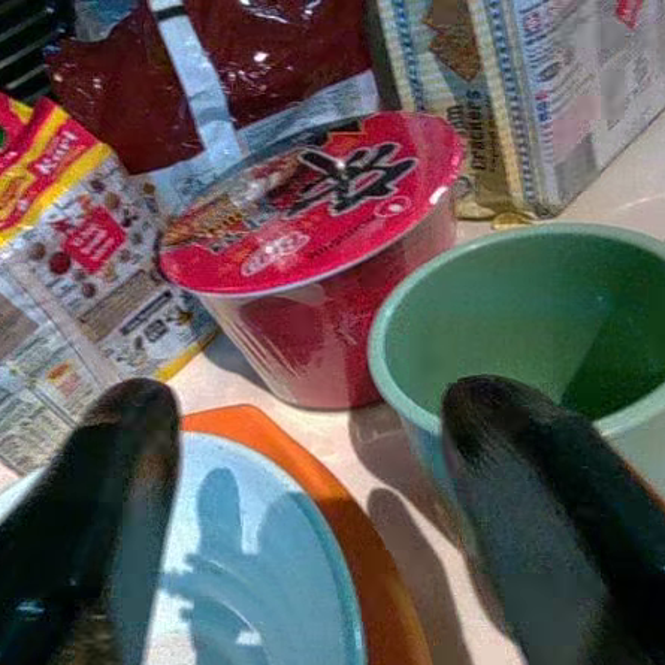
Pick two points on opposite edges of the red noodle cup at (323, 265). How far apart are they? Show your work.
Physical span ≈ 12.1 cm
Opposite edges: (237, 346), (459, 141)
Span in pixels = √((459 − 237)² + (346 − 141)²) = 302 px
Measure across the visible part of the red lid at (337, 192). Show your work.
Physical span ≈ 12.8 cm
Opposite edges: (168, 277), (454, 134)
Span in pixels = √((454 − 168)² + (277 − 134)²) = 320 px
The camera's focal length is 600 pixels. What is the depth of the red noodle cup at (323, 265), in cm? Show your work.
Depth = focal length × physical span / span in pixels = 600 × 12.1 / 302 = 24.0 cm
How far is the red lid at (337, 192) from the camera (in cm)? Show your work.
Depth = focal length × physical span / span in pixels = 600 × 12.8 / 320 = 24.0 cm
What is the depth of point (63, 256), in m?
0.280
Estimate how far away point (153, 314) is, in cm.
31.9
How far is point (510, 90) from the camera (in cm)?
26.2
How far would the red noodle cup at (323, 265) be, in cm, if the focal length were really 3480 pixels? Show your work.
Depth = focal length × physical span / span in pixels = 3480 × 12.1 / 302 = 139.4 cm
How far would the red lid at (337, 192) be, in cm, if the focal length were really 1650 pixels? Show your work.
Depth = focal length × physical span / span in pixels = 1650 × 12.8 / 320 = 66.0 cm
